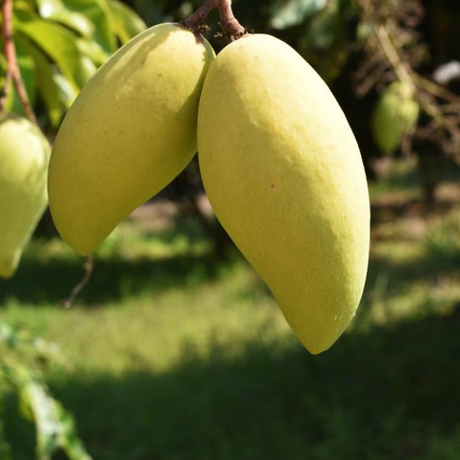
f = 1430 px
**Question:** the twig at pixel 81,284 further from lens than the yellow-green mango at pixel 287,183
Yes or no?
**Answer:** Yes.

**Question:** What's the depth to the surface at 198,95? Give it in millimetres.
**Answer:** 669 millimetres.

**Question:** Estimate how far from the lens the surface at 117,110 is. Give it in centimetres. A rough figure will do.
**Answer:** 66 centimetres.

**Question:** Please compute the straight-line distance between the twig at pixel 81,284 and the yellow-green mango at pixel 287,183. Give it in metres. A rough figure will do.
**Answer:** 0.16 metres.

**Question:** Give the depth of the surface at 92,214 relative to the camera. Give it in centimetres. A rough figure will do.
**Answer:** 67 centimetres.

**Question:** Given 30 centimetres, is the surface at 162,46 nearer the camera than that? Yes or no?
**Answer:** No.

